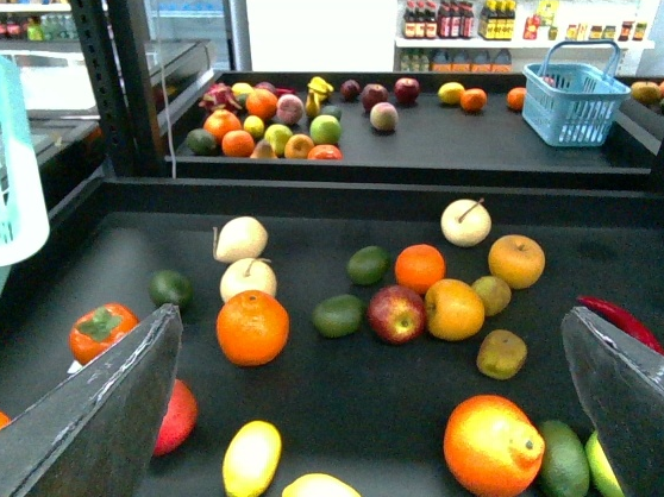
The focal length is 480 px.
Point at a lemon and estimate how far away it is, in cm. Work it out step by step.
Position in the image: (251, 459)
Edges: (223, 458), (280, 458)
Span in the image = 280 - 223 = 57 px
True span: about 6.1 cm
Distance from the camera = focal length * true span / span in the image = 480 * 6.1 / 57 = 51.4 cm
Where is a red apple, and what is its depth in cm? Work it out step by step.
Position in the image: (396, 314)
Edges: (384, 288), (410, 339)
Span in the image = sqrt((410 - 384)^2 + (339 - 288)^2) = 57 px
True span: about 8.1 cm
Distance from the camera = focal length * true span / span in the image = 480 * 8.1 / 57 = 68.2 cm
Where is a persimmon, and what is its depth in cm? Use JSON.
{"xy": [102, 331], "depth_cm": 61.0}
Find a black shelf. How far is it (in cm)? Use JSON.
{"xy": [343, 396], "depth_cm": 61.0}
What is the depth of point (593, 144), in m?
1.42
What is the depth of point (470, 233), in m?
0.88
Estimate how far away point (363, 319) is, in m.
0.72
